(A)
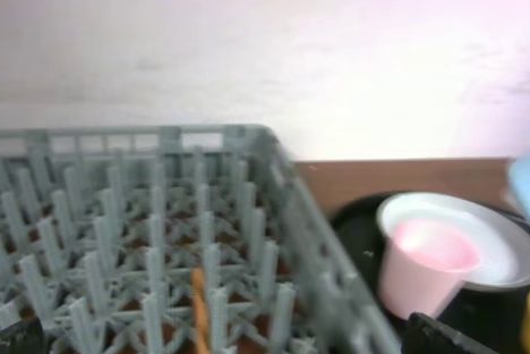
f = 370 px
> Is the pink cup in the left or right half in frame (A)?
right
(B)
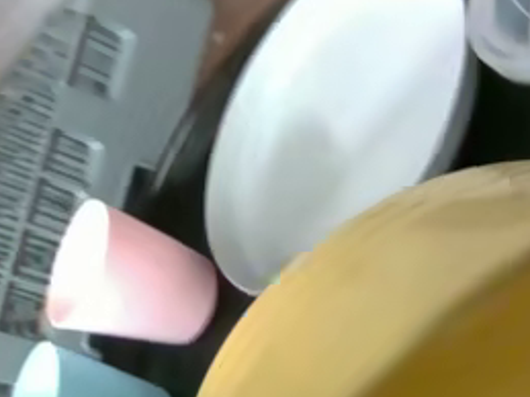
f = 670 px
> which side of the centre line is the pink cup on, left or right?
left
